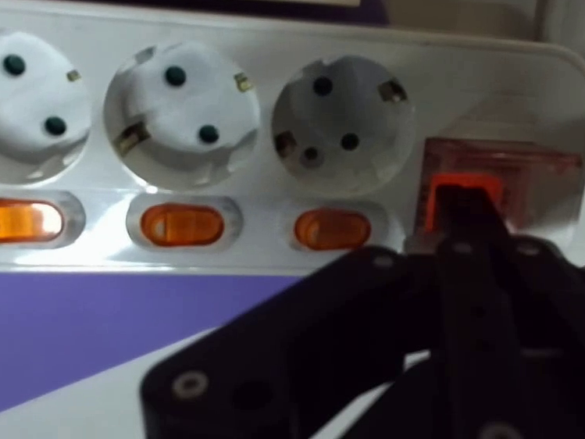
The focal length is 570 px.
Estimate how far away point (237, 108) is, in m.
0.17
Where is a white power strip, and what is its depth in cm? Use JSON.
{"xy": [422, 86], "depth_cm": 15.5}
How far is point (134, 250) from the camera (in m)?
0.16
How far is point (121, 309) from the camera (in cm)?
20.4
